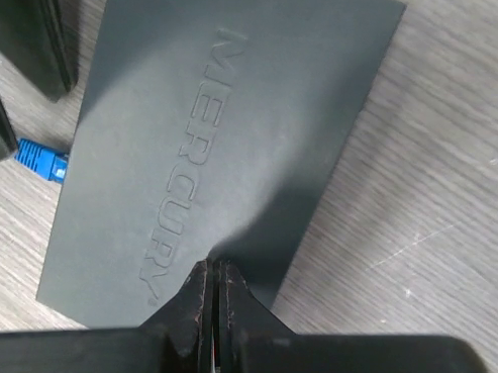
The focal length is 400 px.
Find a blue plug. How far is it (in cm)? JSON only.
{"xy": [43, 160], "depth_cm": 17.4}
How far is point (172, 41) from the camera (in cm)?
14.0
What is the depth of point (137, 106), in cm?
14.9
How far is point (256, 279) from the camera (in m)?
0.15
